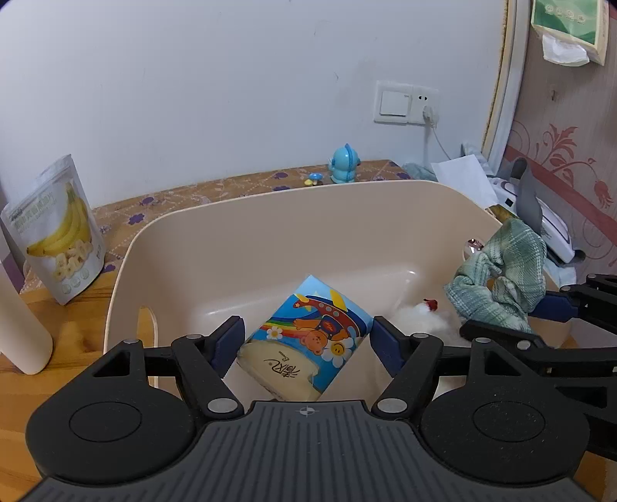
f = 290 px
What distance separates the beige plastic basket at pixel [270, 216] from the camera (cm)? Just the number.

23.5

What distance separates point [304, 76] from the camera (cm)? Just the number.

42.4

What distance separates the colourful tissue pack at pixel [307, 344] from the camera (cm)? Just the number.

12.5

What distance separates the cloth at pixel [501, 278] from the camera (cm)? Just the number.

13.9

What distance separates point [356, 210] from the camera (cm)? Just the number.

25.6

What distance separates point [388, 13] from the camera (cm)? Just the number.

37.5

